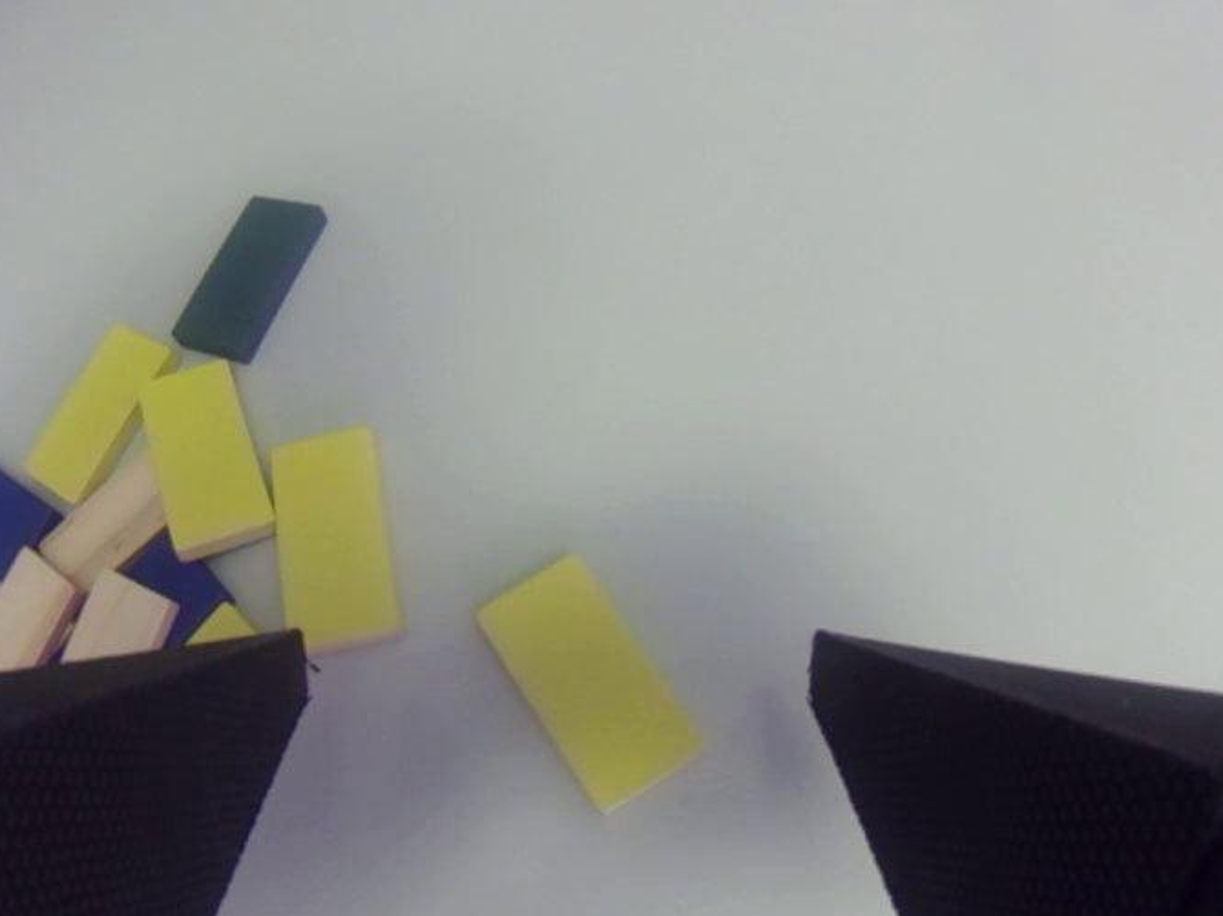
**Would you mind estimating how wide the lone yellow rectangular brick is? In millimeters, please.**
About 22 millimetres.

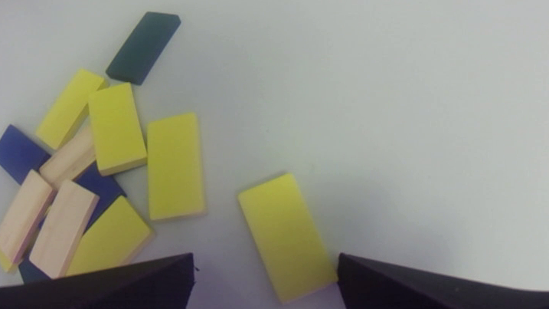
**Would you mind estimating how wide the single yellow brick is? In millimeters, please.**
About 21 millimetres.

